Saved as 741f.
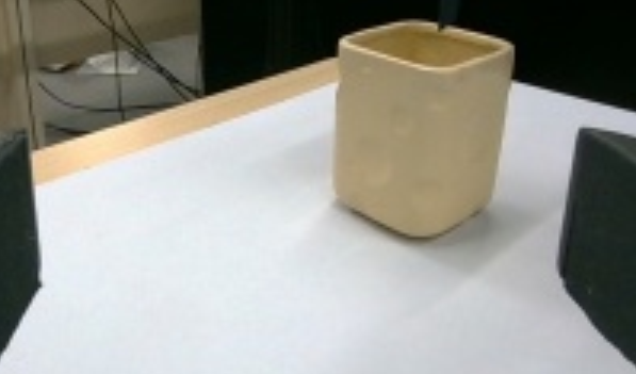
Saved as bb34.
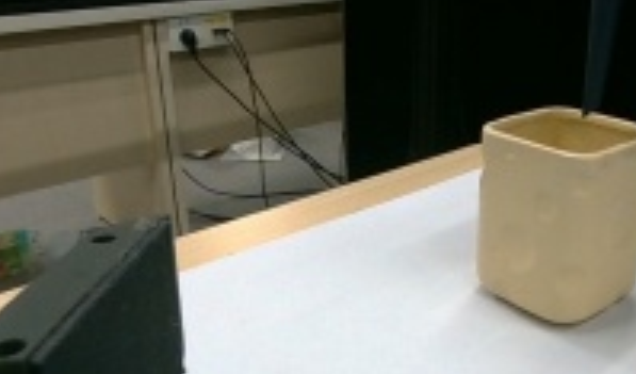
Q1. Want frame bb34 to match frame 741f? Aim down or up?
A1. down

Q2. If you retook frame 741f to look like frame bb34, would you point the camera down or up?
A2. up

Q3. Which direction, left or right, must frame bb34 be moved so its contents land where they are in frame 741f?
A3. left

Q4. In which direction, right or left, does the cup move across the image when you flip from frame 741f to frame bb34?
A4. right

